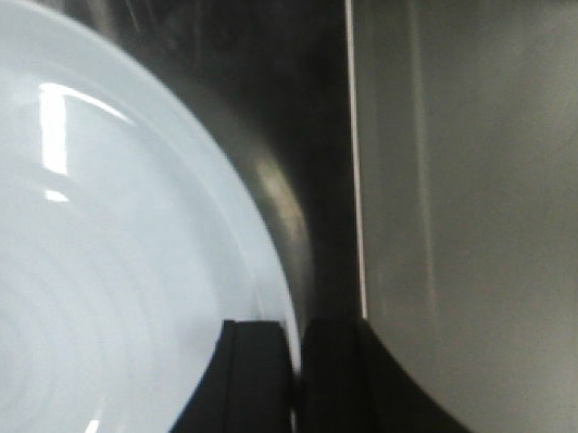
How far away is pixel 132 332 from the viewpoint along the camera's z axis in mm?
146

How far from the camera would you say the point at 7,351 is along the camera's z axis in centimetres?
14.9

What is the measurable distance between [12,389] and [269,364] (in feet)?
0.301

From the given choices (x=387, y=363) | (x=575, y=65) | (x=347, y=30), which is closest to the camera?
(x=387, y=363)

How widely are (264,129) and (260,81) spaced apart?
0.48 inches

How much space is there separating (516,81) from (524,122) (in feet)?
0.208

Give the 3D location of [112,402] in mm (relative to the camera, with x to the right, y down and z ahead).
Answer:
(-48, 50, 148)

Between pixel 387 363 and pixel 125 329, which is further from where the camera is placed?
pixel 125 329

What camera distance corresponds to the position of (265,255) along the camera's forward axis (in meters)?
0.128

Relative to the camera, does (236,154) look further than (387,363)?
Yes

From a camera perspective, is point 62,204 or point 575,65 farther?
point 575,65

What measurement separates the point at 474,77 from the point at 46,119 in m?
0.804

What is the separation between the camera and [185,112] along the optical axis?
0.127 m

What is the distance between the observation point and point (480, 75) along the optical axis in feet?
2.747

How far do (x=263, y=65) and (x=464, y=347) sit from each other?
845 mm

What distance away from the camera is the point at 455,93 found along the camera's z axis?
0.841 metres

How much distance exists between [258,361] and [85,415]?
76 mm

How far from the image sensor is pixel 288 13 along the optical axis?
136 mm

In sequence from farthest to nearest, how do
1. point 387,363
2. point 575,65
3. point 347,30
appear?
point 575,65 > point 347,30 > point 387,363

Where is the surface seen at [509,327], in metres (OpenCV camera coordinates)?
(0.358, 0.181, 0.882)

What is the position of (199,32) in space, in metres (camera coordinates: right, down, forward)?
(-0.023, -0.047, 0.139)

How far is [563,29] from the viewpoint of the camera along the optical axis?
2.704 ft

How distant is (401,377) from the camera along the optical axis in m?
0.090
